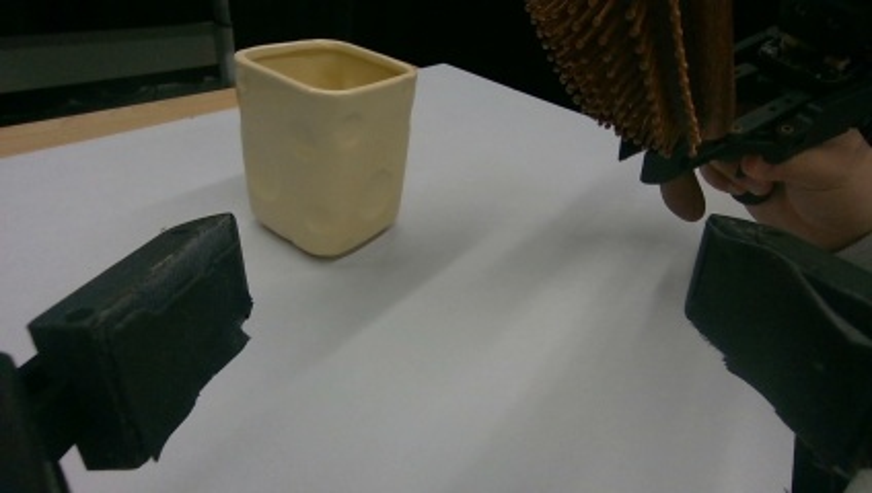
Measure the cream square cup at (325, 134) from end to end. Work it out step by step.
Real span ≈ 13.8 cm
Edges: (325, 40), (325, 255)
Apparent span = 255 - 40 = 215 px
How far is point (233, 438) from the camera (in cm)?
18.7
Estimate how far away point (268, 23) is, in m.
1.700
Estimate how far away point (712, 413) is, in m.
0.236
